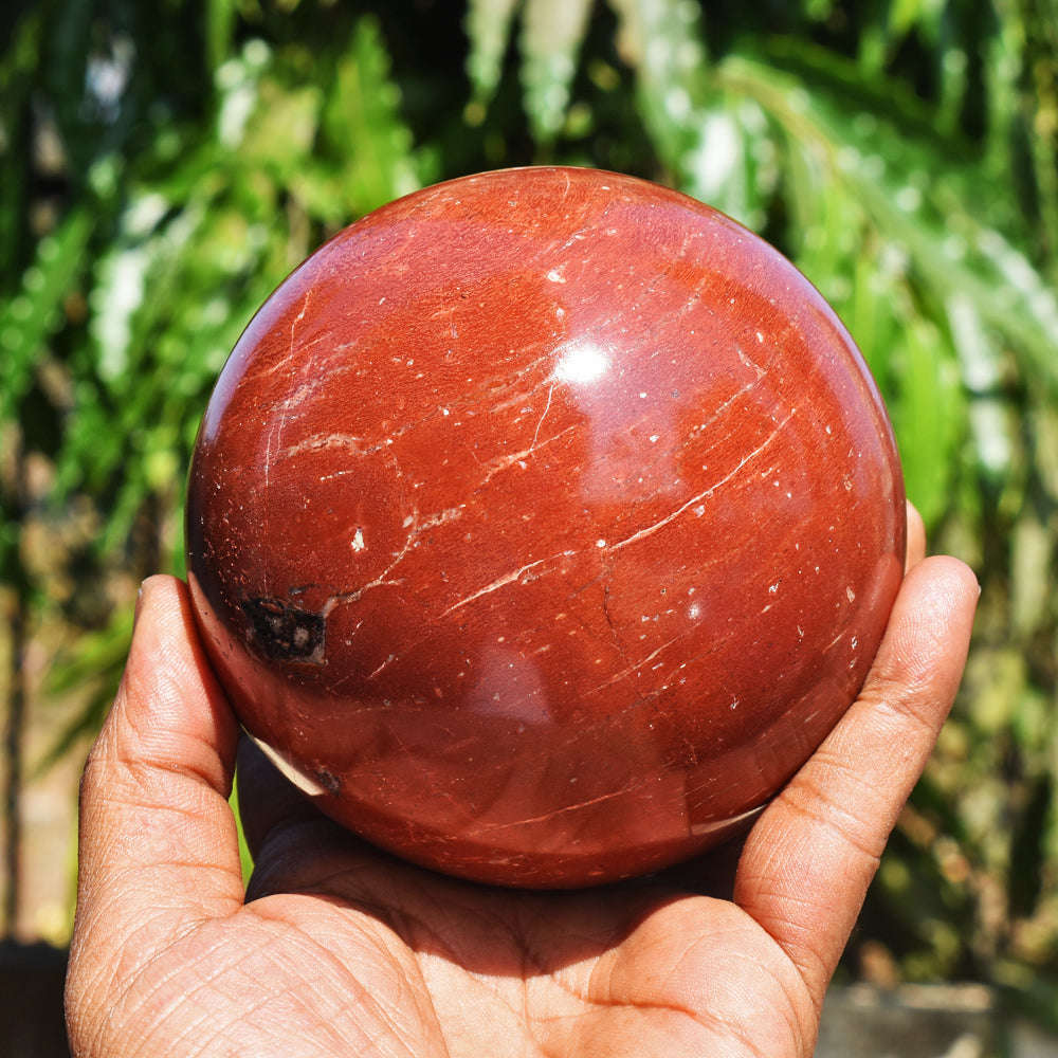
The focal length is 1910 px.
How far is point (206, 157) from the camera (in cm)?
39.8
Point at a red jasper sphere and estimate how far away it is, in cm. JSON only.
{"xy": [542, 528], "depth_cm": 26.9}
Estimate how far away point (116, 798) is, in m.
0.302
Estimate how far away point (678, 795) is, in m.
0.284
